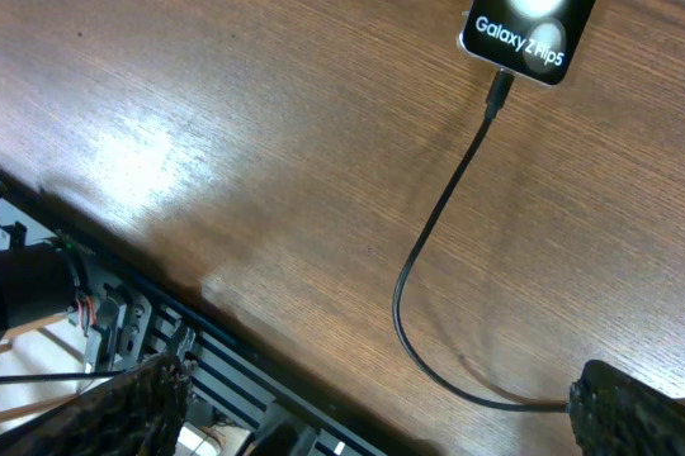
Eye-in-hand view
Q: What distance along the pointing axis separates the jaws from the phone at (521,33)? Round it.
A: 7 inches along the approach axis.
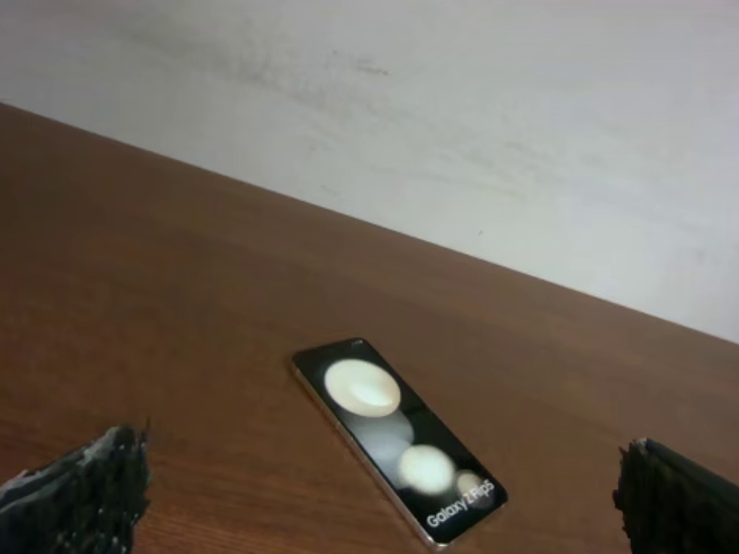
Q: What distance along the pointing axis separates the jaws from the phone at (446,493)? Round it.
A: 6 inches along the approach axis.
